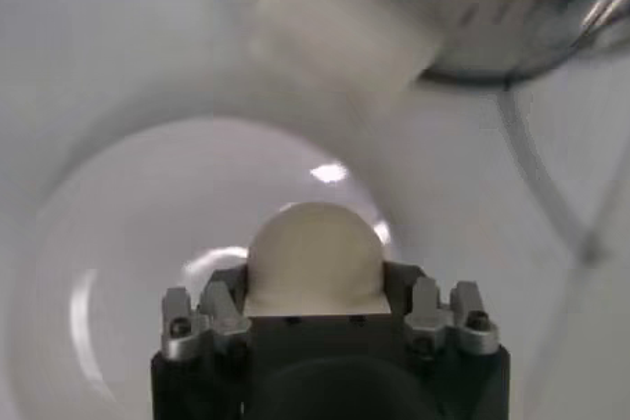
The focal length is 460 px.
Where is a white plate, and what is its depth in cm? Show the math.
Position in the image: (153, 219)
Edges: (11, 374), (311, 146)
Size in the image = sqrt((311 - 11)^2 + (374 - 146)^2) = 377 px
Physical size: about 28.7 cm
Depth = focal length * physical size / size in the image = 460 * 28.7 / 377 = 35.0 cm
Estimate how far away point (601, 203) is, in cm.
48.6
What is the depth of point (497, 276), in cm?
45.5
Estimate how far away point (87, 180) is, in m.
0.347
